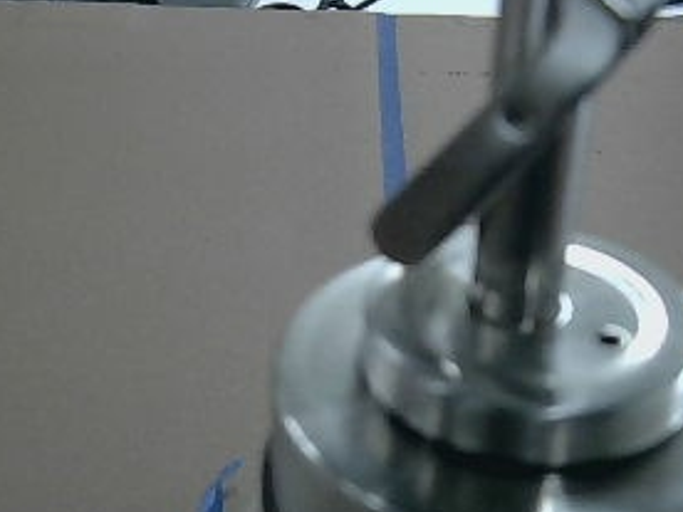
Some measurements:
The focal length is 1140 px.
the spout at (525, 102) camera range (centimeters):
13.0
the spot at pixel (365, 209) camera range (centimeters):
46.7
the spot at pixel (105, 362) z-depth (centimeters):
37.7
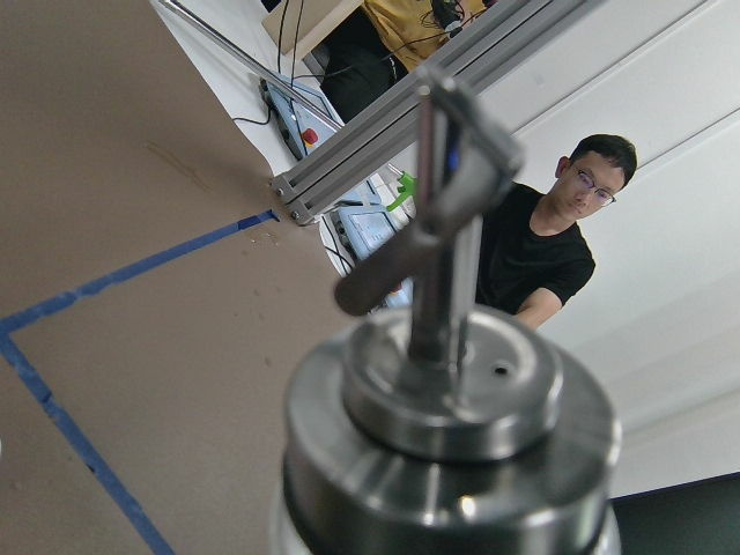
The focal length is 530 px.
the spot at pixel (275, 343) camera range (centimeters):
50.6
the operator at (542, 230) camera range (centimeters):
166.5
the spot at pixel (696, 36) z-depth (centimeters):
209.4
